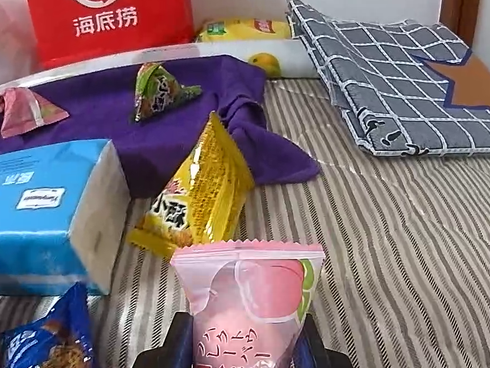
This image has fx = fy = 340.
**If the goal is to get the purple towel seen at column 99, row 102 nearer the photo's vertical midline, should I tap its right or left side?**
Left

**Would `dist(the pink packet seen at column 250, row 293) < dist(the yellow pouch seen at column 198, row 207)` evaluate to true, with dist measured from the camera?**
Yes

**Suppose the purple towel seen at column 99, row 102 and a cup placed at the exact middle of the image trade positions. Which way does the cup travel, left or right?**
Left

